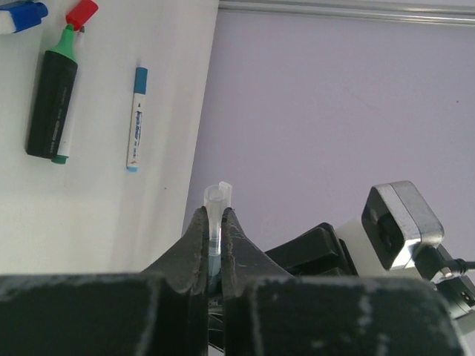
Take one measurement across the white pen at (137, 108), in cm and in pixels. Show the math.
True size ≈ 12.2 cm
Endpoints: (131, 171), (142, 67)
Size in pixels = √((142 - 131)² + (171 - 67)²) = 105 px
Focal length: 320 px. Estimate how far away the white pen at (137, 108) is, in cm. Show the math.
Depth = focal length × true size / size in pixels = 320 × 12.2 / 105 = 37.2 cm
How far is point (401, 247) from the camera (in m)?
0.173
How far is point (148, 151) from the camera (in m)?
0.436
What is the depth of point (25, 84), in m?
0.210
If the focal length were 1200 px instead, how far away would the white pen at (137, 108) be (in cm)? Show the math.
Depth = focal length × true size / size in pixels = 1200 × 12.2 / 105 = 139.4 cm
